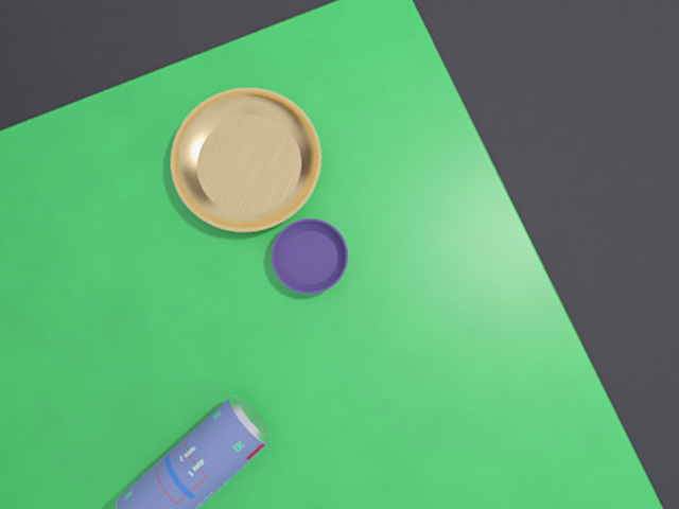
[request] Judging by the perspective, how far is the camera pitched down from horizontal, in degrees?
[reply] 81 degrees
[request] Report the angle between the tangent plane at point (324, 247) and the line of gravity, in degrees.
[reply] 90 degrees
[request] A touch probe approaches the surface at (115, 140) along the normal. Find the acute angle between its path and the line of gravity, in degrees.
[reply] 0 degrees
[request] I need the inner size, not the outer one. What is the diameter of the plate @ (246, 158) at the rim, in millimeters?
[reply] 141 millimeters
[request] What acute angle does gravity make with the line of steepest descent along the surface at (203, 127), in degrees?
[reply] 56 degrees
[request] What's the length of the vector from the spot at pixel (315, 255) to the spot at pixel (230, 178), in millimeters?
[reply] 116 millimeters
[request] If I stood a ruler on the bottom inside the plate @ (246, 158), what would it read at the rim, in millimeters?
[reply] 17 millimeters
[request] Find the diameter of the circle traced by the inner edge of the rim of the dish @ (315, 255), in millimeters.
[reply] 69 millimeters
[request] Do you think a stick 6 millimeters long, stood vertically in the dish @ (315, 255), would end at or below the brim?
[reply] yes
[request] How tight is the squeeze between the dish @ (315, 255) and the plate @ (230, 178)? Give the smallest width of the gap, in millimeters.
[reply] 6 millimeters
